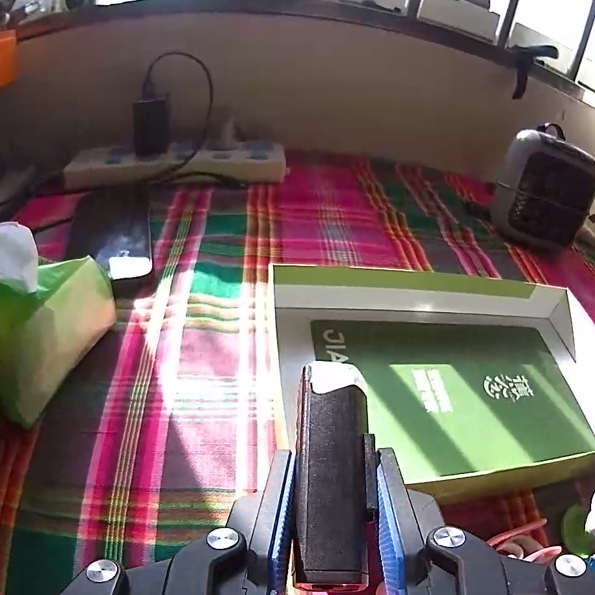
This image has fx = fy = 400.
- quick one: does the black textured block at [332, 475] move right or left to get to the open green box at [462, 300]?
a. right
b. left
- a. right
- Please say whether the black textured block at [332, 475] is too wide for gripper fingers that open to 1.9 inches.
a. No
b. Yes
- a. No
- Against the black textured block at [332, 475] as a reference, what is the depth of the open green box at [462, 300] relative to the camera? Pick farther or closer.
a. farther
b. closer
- a. farther
